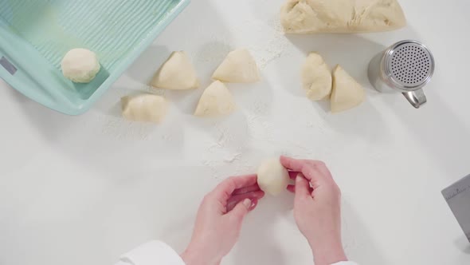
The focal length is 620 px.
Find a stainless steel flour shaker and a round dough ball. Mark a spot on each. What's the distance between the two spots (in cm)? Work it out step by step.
Stainless steel flour shaker: at (403, 70), depth ~ 95.6 cm
Round dough ball: at (80, 65), depth ~ 92.8 cm
Gap across the image ~ 48.7 cm
Depth gap = 95.6 - 92.8 = 2.8 cm
Distance = sqrt(gap across the image**2 + depth gap**2) = sqrt(48.7**2 + 2.8**2) = 48.8 cm
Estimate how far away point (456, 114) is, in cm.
103.0
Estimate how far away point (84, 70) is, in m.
0.931
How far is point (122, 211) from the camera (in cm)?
99.4
